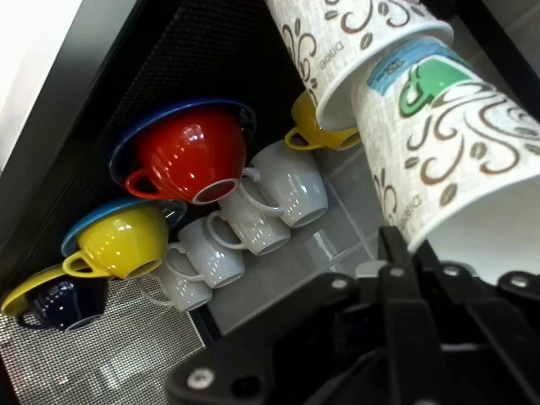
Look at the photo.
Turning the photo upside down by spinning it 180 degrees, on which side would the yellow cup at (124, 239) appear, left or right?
Right
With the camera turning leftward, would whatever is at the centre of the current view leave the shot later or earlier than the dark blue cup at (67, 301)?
Earlier
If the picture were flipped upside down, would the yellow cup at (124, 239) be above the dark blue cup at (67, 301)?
No
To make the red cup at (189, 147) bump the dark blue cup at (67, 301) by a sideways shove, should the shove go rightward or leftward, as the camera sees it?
Leftward
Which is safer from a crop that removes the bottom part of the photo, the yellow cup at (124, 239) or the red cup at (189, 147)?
The red cup
